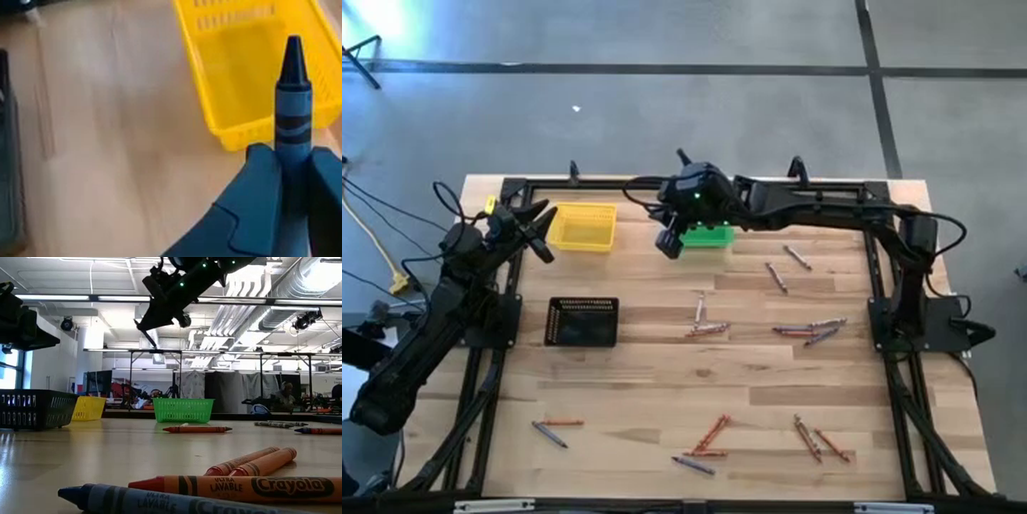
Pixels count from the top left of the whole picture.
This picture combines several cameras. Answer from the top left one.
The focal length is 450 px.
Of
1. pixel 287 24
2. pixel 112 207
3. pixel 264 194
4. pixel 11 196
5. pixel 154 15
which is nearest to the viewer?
pixel 264 194

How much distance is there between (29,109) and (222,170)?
17.0 centimetres

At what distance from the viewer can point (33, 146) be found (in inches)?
15.07

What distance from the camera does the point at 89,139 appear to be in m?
0.378

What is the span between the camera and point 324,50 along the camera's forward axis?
342mm

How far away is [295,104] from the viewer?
3.70 inches

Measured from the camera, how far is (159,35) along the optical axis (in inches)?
16.83

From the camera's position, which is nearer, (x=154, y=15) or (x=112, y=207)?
(x=112, y=207)

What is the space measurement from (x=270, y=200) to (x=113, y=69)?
349 mm

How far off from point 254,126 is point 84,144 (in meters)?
0.144

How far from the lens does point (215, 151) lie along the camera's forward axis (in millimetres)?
357

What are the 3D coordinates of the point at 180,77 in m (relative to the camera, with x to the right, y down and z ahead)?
(0.010, -0.045, 0.399)

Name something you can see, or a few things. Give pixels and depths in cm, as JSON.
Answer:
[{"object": "grey crayon", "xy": [292, 104], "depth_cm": 9.4}]

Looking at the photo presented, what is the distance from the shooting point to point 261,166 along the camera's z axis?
92mm

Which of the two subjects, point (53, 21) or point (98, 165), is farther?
point (53, 21)

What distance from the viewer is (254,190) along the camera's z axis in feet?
0.265

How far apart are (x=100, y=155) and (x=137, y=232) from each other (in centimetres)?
7.1

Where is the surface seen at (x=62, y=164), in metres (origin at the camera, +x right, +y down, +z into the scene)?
(-0.080, 0.026, 0.371)
